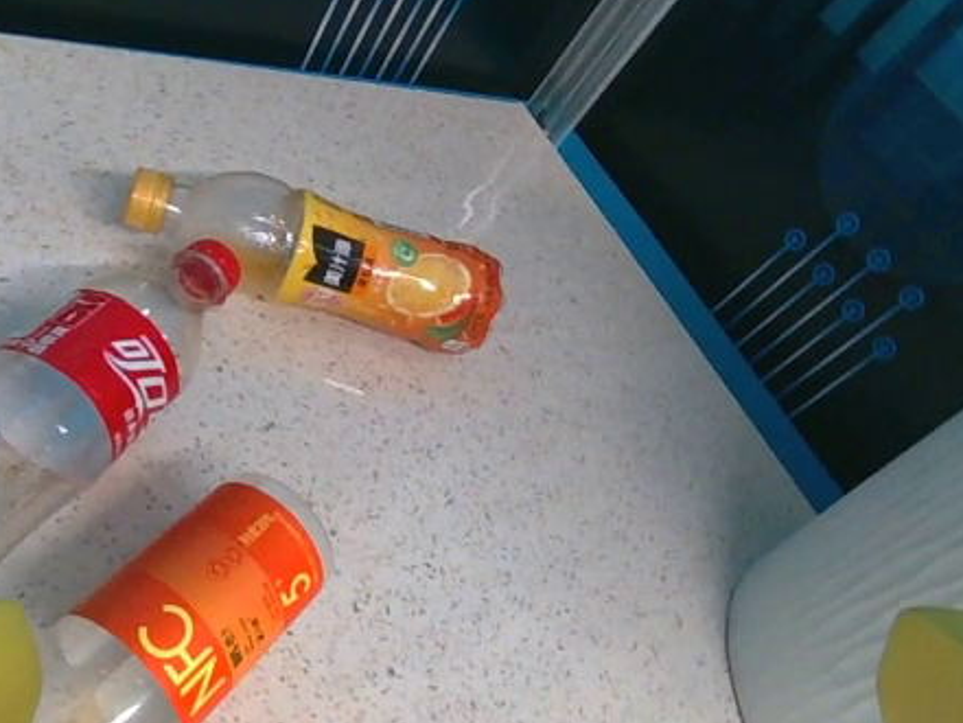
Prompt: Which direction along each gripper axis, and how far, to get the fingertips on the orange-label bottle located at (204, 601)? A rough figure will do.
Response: Left 8 cm / down 13 cm / forward 14 cm

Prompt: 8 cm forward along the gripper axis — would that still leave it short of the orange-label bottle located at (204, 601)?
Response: Yes

